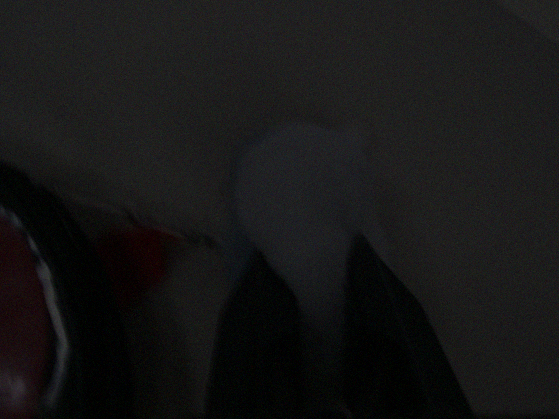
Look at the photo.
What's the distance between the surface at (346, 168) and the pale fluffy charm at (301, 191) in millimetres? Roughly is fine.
around 18 mm
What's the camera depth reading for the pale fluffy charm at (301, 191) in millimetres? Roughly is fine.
around 75 mm
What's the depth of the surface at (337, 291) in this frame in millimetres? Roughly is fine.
around 65 mm
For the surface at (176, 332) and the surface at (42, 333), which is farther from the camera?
the surface at (176, 332)
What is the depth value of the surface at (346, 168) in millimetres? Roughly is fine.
around 86 mm
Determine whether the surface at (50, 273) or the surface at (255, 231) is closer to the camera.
the surface at (255, 231)
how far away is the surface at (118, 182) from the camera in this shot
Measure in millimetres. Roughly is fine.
around 152 mm
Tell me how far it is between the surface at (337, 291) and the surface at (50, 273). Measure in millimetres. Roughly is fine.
around 90 mm
